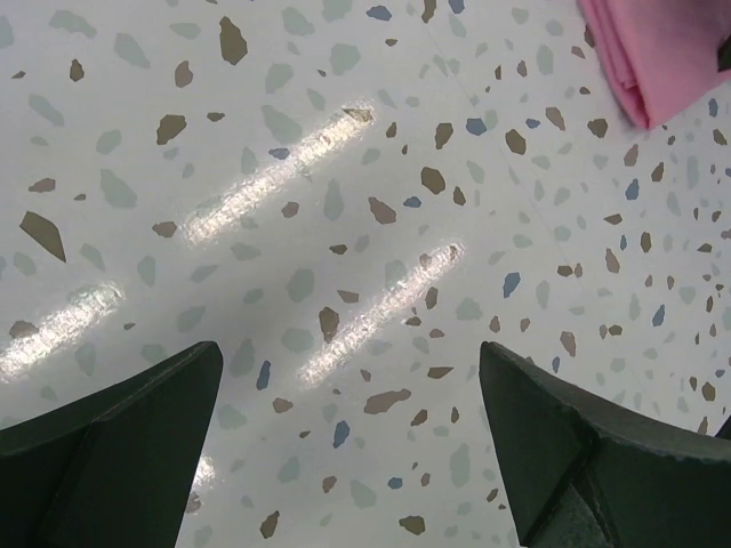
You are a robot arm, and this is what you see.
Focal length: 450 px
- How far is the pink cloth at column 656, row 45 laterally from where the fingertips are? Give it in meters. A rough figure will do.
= 0.22 right
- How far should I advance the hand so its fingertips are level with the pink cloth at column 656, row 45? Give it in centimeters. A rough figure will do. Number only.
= 27
